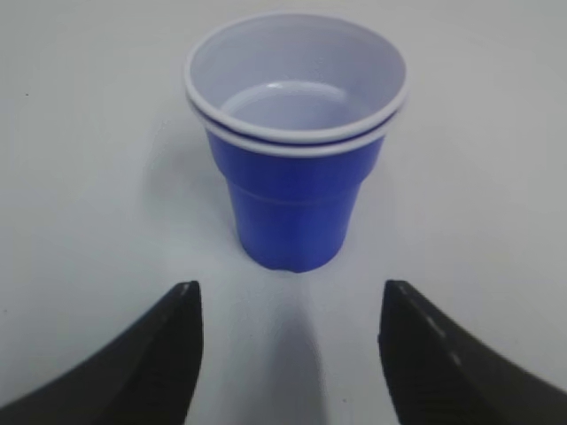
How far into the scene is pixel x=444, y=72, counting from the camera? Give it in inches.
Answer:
12 inches
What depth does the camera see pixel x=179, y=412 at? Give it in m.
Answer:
0.10 metres
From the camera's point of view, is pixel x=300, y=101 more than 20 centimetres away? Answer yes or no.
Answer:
No
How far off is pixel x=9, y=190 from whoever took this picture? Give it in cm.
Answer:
22 centimetres
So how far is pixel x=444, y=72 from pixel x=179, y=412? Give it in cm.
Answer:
27 centimetres
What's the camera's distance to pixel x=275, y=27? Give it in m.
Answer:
0.16 metres
